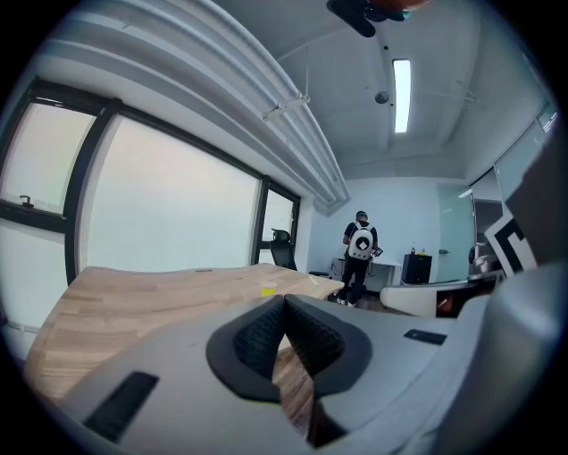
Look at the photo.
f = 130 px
The surface at <338, 198> and the surface at <243, 206> are 2.18 meters apart.
Of the surface at <389, 273> and the surface at <363, 231>, the one sitting further away is the surface at <389, 273>.
Looking through the camera, the surface at <357, 198> is about 2.72 meters away.
The estimated depth of the surface at <243, 206> from the camera is 1.48 meters.
Looking at the surface at <161, 178> and the surface at <335, 138>, the camera sits closer to the surface at <161, 178>.
The estimated depth of the surface at <338, 198> from the camera is 2.83 meters.
A string stretched from the surface at <363, 231> to the surface at <389, 273> would measure 1.29 meters.
